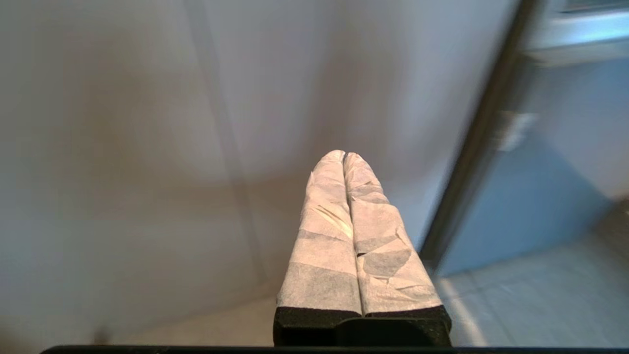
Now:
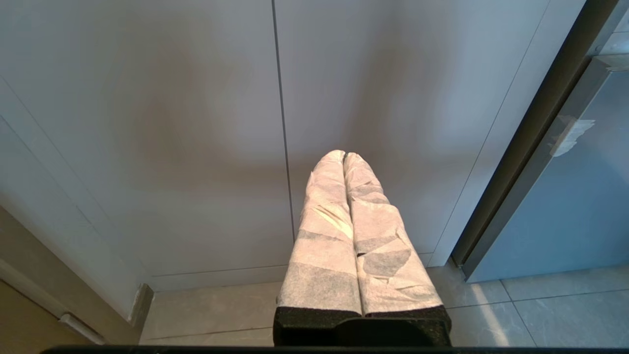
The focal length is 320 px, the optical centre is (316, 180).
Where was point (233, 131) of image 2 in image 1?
[178, 155]
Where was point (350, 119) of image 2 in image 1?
[301, 132]
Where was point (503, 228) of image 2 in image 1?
[464, 222]
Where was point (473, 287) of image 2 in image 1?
[441, 279]
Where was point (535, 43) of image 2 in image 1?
[472, 43]
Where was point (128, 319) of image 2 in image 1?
out of view
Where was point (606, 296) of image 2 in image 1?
[562, 273]
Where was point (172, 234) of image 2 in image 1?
[126, 268]
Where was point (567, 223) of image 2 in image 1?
[521, 210]
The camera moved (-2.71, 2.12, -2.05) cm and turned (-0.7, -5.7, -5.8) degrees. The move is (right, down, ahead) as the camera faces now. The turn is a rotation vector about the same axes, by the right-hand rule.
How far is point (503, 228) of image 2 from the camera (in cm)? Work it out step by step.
In image 1: (464, 222)
Lens distortion: small
Without the rotation = (464, 222) rotated by (0.7, 5.7, 5.8) degrees = (499, 237)
Shift in y = 237 − 228 = 9 px, too small to triangulate
Estimated depth ≈ 88.3 cm
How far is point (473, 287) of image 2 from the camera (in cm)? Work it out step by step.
In image 1: (441, 279)
Lens distortion: small
Without the rotation = (441, 279) rotated by (0.7, 5.7, 5.8) degrees = (468, 293)
Shift in y = 293 − 287 = 6 px, too small to triangulate
Estimated depth ≈ 112.3 cm
